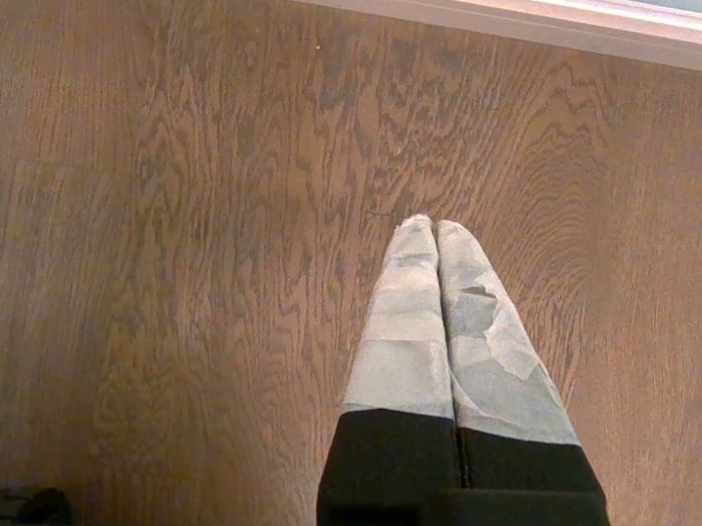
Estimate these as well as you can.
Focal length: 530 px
depth to pixel column 144, row 260 (centimeters) = 60.6
3D distance between pixel column 144, row 260 and pixel column 365, row 229 (centimeters) = 24.9
pixel column 617, row 52 depth (centimeters) = 57.9
pixel column 644, row 361 distance to camera (centimeters) = 58.9
viewer distance to pixel column 646, row 119 (centimeters) = 58.9
